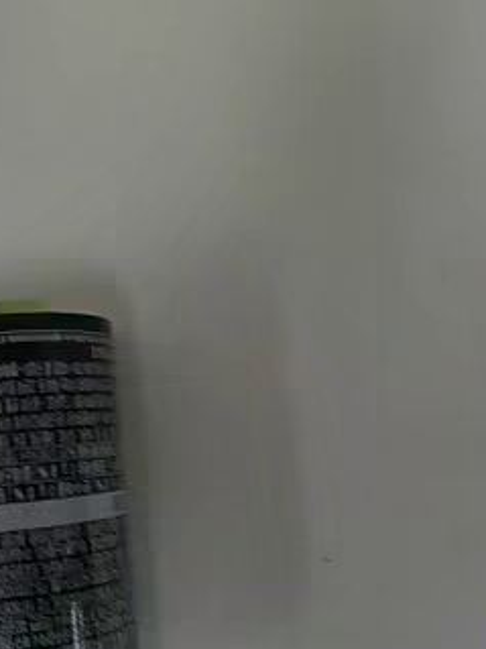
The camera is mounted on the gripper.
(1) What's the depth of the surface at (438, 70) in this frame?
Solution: 8.8 inches
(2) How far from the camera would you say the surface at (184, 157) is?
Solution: 9.2 inches
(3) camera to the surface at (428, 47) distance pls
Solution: 8.9 inches
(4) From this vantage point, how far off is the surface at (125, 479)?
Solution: 8.8 inches
